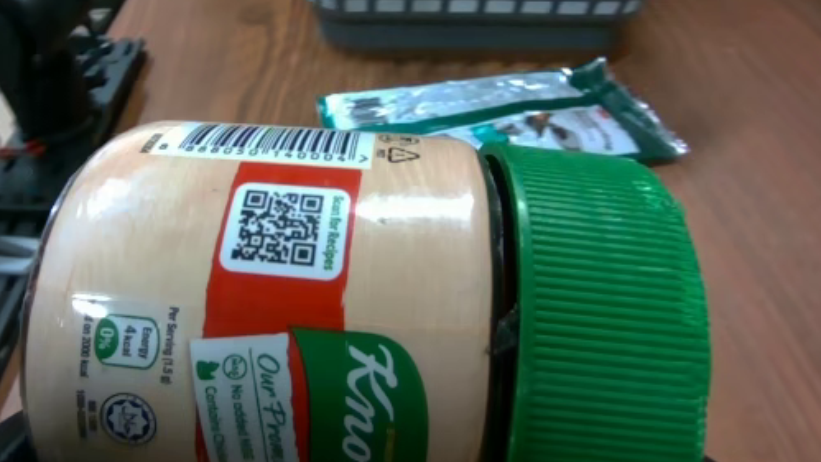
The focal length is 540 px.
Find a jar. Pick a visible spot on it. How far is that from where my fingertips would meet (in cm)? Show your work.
Where the fingertips would meet: at (332, 413), depth: about 9.5 cm
Jar: at (362, 323), depth: about 6.1 cm
Forward = object depth - fingertip depth = 6.1 - 9.5 = -3.4 cm
Right of the fingertips: about 0.3 cm
Down from the fingertips: about -2.3 cm
Distance = sqrt(forward^2 + right^2 + down^2) = sqrt((-3.4)^2 + 0.3^2 + (-2.3)^2) = 4.1 cm
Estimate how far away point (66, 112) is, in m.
0.38
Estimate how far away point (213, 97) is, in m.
0.51
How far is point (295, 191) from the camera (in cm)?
7.0
